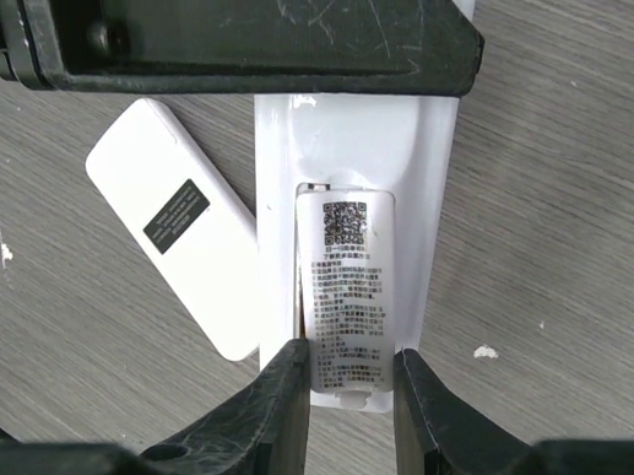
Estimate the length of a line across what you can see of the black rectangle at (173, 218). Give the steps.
Actual size: about 3.5 cm
Opposite edges: (152, 242), (199, 191)
Size in the image = sqrt((199 - 152)^2 + (242 - 191)^2) = 69 px
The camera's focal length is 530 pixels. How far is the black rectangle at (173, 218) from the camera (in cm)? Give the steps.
Depth = focal length * actual size / size in the image = 530 * 3.5 / 69 = 26.9 cm
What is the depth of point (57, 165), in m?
0.296
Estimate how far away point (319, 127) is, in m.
0.128
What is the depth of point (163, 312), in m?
0.283
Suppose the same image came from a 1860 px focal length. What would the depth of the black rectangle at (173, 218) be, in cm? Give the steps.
Depth = focal length * actual size / size in the image = 1860 * 3.5 / 69 = 94.3 cm
